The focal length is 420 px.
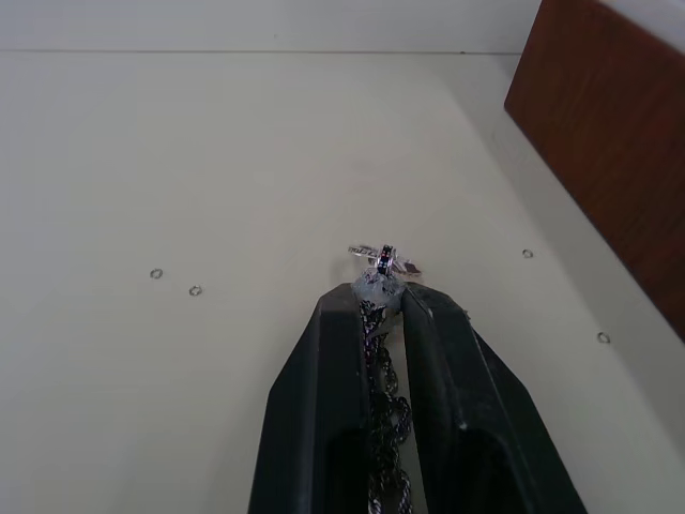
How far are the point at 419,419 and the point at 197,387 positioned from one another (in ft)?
0.162

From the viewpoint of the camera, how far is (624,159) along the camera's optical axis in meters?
0.122

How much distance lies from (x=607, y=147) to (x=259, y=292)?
0.368ft

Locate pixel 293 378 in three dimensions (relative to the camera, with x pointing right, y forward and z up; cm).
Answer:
(-0.8, 6.8, -2.0)

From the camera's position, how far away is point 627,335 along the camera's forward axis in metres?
0.110

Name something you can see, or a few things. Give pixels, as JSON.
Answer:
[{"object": "silvery chain", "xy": [380, 384]}]

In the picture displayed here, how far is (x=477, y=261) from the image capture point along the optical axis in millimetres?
124

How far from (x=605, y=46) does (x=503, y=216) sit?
58mm

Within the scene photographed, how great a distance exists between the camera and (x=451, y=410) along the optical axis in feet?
0.201

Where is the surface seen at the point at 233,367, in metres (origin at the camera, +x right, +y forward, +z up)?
(-0.025, 0.097, -0.026)

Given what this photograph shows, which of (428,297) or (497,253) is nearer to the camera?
(428,297)

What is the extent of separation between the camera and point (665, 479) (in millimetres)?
86

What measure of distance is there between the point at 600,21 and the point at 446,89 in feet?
0.248

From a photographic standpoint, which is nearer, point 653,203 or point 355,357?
point 355,357

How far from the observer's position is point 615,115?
0.406 ft

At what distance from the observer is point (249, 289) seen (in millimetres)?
113

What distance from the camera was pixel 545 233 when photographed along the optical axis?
134mm
